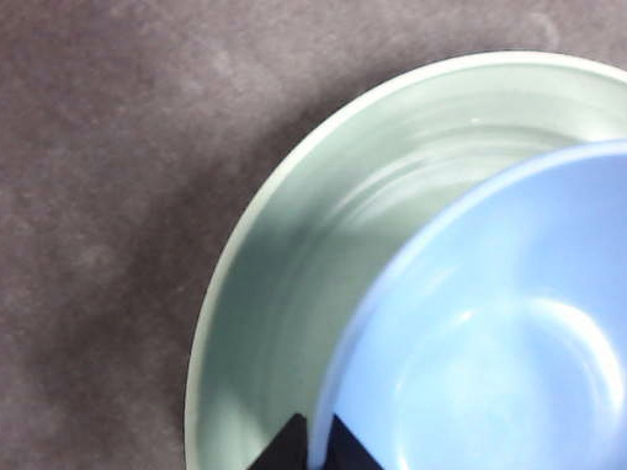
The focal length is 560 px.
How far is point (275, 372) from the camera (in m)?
0.15
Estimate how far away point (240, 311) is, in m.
0.15
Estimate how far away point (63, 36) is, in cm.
16.3
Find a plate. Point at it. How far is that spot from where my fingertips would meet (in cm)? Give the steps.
Where the fingertips would meet: pixel (320, 430), depth: about 12.3 cm
Plate: pixel (307, 258), depth: about 15.9 cm
Forward = object depth - fingertip depth = 15.9 - 12.3 = 3.6 cm
Right of the fingertips: about -0.3 cm
Down from the fingertips: about -4.0 cm
Total distance = sqrt(forward^2 + right^2 + down^2) = sqrt(3.6^2 + (-0.3)^2 + (-4.0)^2) = 5.4 cm
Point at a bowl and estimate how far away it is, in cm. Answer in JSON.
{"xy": [529, 394], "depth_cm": 16.1}
